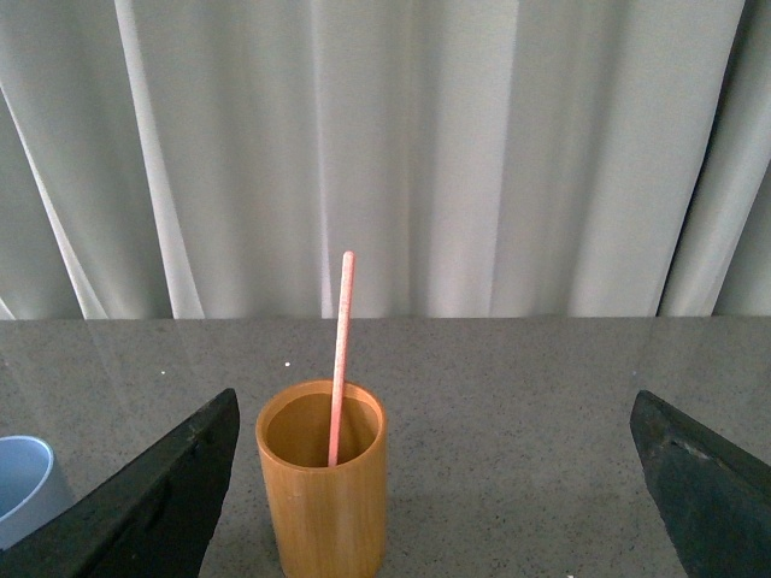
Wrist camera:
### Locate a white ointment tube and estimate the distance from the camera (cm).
Not in view.

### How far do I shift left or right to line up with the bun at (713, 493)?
No bun in view.

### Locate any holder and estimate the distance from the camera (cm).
(323, 483), 27.5 centimetres

